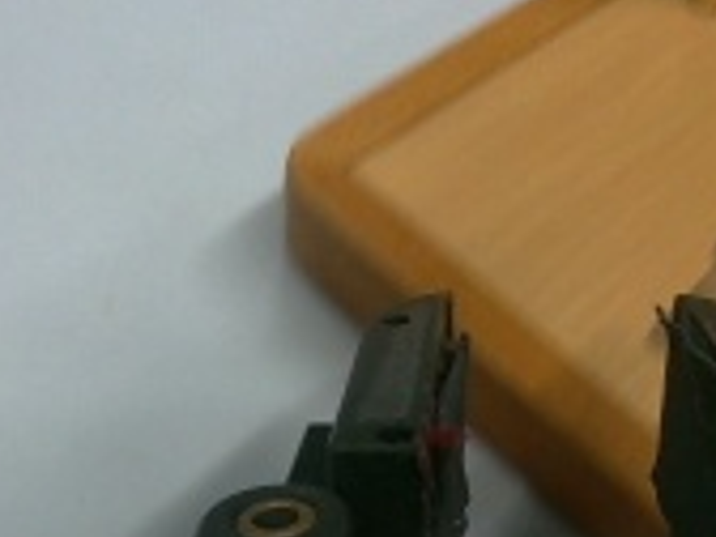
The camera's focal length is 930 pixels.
Tell me the distance from the viewpoint to pixel (x=70, y=513).
a) 13 cm
b) 28 cm
c) 6 cm
d) 3 cm
=> a
Not the pixel distance, the real one: how far is pixel (x=70, y=513) from pixel (x=228, y=57)?
a) 9 cm
b) 31 cm
c) 56 cm
d) 17 cm
=> a
Check: pixel (x=228, y=57) nearer than 27 cm to camera?
a) No
b) Yes
=> b
Please verify whether the lens is less than 20 cm from pixel (x=291, y=313).
a) Yes
b) No
=> a
distance camera pixel (x=654, y=287)
a) 8 cm
b) 5 cm
c) 13 cm
=> c
Of the two, pixel (x=402, y=91) and pixel (x=632, y=534), which is closest to the camera?
a) pixel (x=402, y=91)
b) pixel (x=632, y=534)
=> b
Tell me the distance between pixel (x=632, y=534) and pixel (x=176, y=432).
a) 3 cm
b) 25 cm
c) 13 cm
d) 7 cm
=> d
Estimate how far from the lens pixel (x=176, y=432) is.
a) 27 cm
b) 7 cm
c) 4 cm
d) 14 cm
=> d
